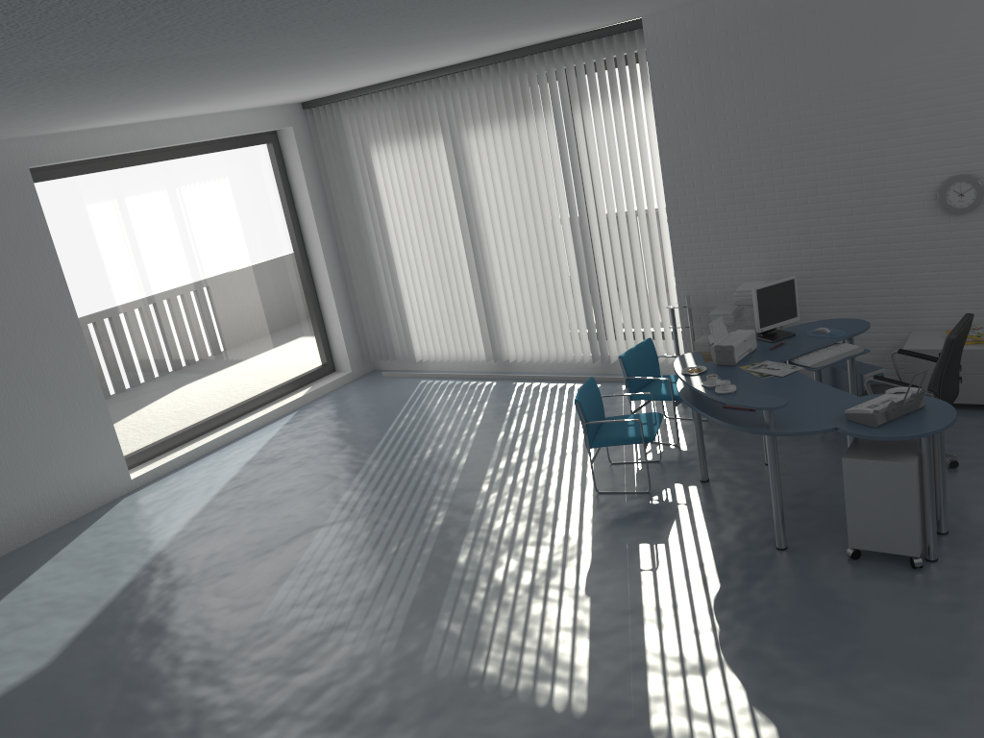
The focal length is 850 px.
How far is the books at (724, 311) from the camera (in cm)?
718.9
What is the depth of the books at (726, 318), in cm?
721.1
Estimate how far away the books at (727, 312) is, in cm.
719.5
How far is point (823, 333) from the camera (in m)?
6.052
